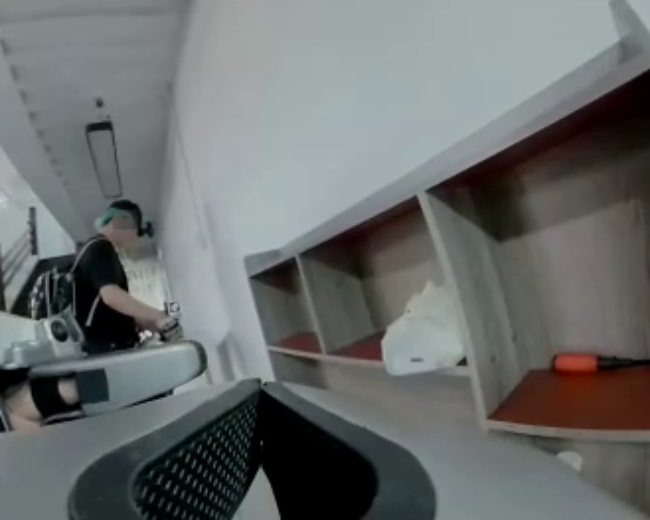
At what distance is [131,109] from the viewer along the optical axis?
1.900 metres

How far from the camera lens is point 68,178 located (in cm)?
231.7

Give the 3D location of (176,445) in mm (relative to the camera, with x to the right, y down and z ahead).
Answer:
(-36, 49, 65)

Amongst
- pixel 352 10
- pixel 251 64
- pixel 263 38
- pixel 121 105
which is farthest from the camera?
pixel 121 105

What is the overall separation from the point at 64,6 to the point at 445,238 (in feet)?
6.810

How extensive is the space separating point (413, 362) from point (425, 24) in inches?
19.34

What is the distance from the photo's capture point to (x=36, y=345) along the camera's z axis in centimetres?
13.6

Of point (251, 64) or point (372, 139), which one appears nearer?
point (372, 139)

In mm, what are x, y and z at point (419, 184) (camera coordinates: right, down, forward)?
(110, -84, 337)

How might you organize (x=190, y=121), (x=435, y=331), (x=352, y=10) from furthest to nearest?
(x=190, y=121), (x=352, y=10), (x=435, y=331)

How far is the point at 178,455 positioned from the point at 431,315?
1.078 feet

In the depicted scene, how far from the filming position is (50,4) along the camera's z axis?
32.28 inches

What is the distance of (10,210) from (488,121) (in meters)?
6.120

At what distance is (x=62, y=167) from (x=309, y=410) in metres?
3.360

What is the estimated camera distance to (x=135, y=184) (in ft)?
9.693

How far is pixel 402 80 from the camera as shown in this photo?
1.529 ft

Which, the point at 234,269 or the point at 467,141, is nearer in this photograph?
the point at 467,141

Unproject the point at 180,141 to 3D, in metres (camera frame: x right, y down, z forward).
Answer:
(-1.026, -0.861, 1.882)

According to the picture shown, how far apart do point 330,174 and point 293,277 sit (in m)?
0.331

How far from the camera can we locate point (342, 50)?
0.548 meters

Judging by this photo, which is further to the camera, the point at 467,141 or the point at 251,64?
the point at 251,64

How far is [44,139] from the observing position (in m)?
1.687

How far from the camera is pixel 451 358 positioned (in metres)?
0.339
